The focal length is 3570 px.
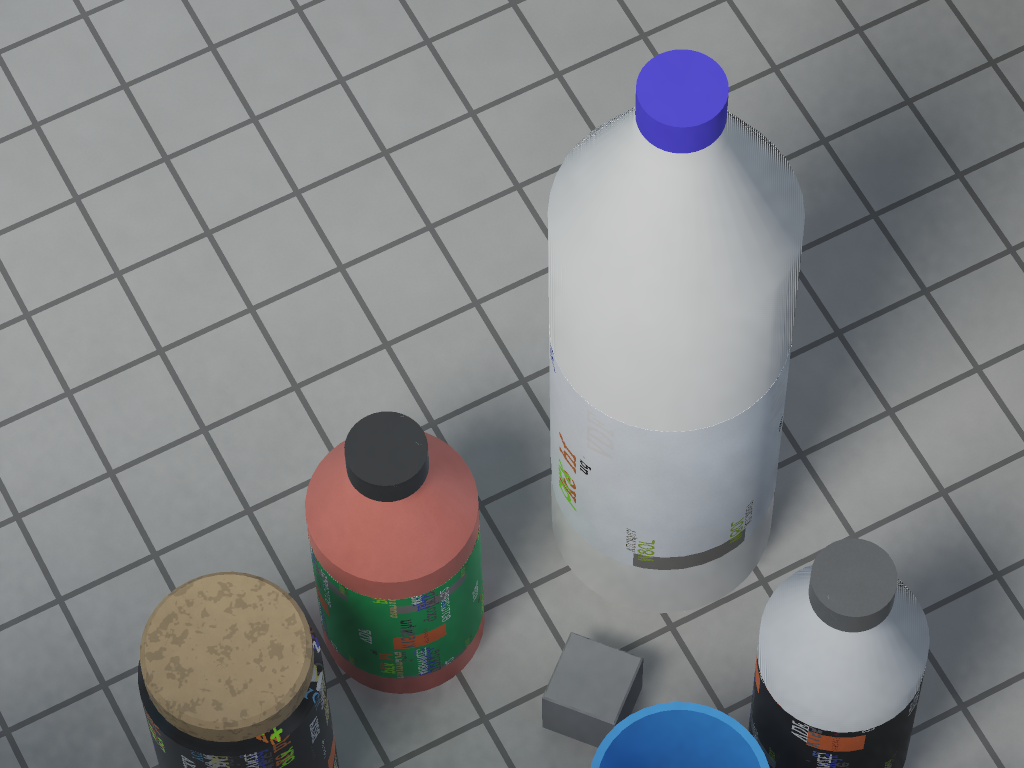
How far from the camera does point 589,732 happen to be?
1.367 meters

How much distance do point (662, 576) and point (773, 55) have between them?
26.9 centimetres

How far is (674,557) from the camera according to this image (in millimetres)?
1360

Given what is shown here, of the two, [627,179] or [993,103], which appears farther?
[993,103]

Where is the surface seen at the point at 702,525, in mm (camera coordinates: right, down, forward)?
(72, 53, 1339)

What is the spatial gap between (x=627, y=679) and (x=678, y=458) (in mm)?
113

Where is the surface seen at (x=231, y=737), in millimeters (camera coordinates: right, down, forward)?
(-98, 123, 1246)

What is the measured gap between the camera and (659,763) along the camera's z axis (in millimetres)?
1303

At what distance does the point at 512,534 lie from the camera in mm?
1422

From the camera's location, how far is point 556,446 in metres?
1.343

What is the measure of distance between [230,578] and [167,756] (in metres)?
0.071

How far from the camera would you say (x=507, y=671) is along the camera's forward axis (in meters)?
1.394

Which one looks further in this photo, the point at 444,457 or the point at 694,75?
the point at 444,457

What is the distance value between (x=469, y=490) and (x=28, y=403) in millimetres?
232

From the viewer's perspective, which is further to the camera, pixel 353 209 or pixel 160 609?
pixel 353 209

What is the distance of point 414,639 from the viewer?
1.346 m

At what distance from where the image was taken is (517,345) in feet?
4.798
